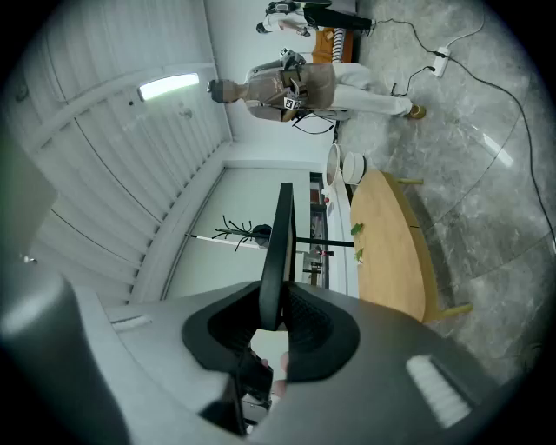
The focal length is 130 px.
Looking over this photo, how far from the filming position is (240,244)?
1.826 meters

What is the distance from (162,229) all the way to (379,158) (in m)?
3.069

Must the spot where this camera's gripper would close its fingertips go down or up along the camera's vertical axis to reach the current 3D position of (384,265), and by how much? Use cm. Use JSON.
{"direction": "down", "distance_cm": 18.0}

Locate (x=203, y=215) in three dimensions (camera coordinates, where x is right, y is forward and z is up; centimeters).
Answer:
(-124.8, 215.9, 5.4)

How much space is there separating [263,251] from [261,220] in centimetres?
49.7

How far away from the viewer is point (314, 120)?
8.469 feet

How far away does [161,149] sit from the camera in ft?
4.921

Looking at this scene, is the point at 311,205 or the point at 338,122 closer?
the point at 311,205

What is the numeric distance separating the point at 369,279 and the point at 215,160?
3176 millimetres

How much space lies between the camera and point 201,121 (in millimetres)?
2179

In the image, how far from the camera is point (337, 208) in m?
1.806

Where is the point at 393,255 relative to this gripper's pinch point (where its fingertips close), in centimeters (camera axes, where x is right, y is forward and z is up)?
(55.3, 37.5, -11.3)

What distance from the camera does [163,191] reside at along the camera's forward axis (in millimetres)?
1725

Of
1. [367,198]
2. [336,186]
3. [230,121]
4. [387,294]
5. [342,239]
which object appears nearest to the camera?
[387,294]

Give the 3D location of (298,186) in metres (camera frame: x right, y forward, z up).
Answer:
(0.423, 2.372, 0.598)

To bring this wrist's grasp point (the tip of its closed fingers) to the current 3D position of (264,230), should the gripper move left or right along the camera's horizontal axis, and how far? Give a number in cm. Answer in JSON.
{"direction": "left", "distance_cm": 9.9}

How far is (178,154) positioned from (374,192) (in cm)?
273.8

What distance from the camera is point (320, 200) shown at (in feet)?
8.699

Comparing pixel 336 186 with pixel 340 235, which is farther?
pixel 336 186

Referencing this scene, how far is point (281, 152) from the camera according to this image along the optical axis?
107.54 inches

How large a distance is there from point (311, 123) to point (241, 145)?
5.853 ft

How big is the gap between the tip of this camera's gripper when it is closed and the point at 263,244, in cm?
126.3

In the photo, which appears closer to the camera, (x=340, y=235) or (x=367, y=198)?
(x=367, y=198)

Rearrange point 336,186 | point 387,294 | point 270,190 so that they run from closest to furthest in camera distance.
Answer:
point 387,294 → point 336,186 → point 270,190

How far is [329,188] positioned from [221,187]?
2.048 m

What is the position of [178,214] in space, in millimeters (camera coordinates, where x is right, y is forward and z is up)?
(-1544, 1852, 77)

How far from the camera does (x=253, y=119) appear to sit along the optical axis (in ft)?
9.097
